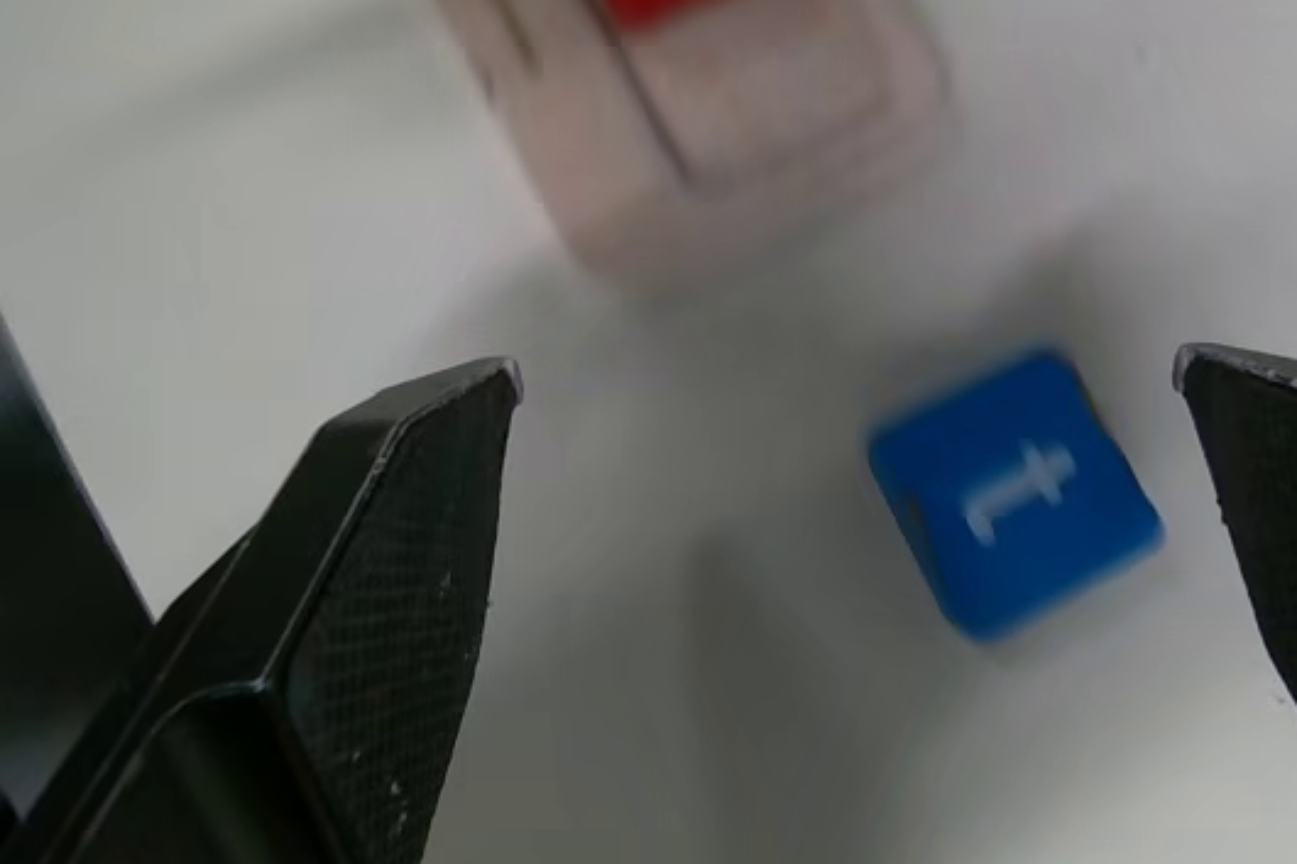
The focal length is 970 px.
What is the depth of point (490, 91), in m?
0.142
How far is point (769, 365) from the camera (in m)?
0.142
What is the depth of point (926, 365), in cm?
14.4
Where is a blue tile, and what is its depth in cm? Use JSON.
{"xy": [1014, 498], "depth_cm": 12.8}
